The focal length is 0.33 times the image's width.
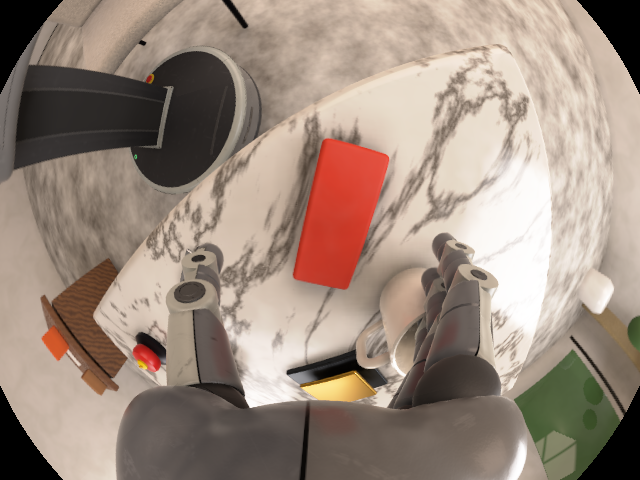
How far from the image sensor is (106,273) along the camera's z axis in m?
1.009

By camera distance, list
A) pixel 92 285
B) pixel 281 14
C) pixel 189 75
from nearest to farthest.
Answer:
pixel 189 75, pixel 281 14, pixel 92 285

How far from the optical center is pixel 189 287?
93mm

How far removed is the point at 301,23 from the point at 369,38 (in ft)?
1.040

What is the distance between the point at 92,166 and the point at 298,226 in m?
1.818

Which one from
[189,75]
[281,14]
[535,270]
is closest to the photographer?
[535,270]

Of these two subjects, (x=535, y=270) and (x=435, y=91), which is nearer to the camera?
(x=435, y=91)

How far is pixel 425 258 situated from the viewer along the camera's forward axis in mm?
227

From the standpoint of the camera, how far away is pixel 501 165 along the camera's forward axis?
178 millimetres

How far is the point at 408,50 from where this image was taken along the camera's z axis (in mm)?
632

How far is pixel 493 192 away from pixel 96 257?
2.383 metres

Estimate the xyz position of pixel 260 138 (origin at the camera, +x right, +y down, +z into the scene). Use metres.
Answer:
(-0.059, -0.101, 0.188)

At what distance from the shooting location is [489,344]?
0.044 m

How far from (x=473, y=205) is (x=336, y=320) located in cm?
22.4

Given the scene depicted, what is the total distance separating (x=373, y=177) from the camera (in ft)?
0.558

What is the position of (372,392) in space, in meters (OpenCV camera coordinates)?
(0.090, 0.261, 0.289)

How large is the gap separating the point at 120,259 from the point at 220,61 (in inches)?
60.41

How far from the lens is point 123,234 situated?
102.0 centimetres

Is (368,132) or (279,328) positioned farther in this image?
(279,328)

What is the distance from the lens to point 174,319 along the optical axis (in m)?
0.075

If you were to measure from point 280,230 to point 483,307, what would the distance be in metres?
0.192

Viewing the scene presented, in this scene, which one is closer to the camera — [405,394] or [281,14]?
[405,394]

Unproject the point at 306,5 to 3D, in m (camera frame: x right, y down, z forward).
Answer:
(-0.063, -1.100, 0.549)
